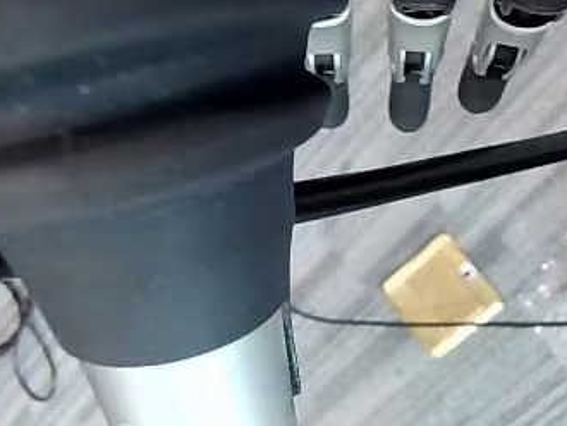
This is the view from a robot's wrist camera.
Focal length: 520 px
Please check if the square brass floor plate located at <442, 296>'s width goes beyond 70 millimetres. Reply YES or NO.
YES

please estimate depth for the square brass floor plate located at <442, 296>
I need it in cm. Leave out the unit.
67

